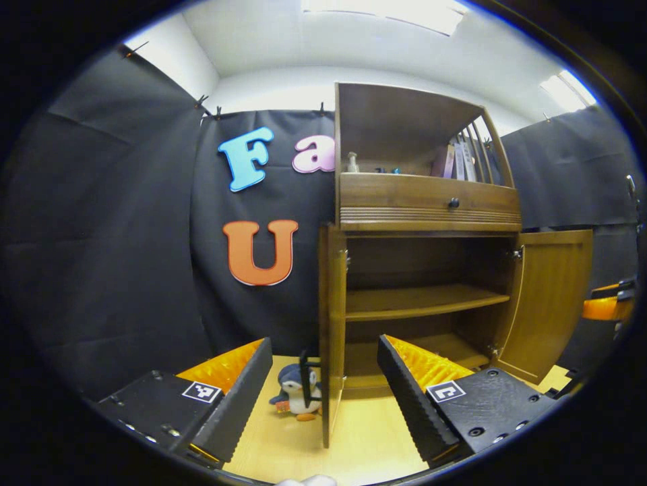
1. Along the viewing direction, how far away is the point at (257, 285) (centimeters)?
About 82.9 cm from the camera.
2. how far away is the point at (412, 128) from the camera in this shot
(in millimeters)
Roughly 697 mm from the viewpoint.
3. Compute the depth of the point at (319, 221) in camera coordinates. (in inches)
It's about 33.9 in away.
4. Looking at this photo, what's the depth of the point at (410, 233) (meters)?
About 0.449 m.
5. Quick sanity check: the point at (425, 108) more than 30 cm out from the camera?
yes
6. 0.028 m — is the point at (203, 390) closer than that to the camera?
no
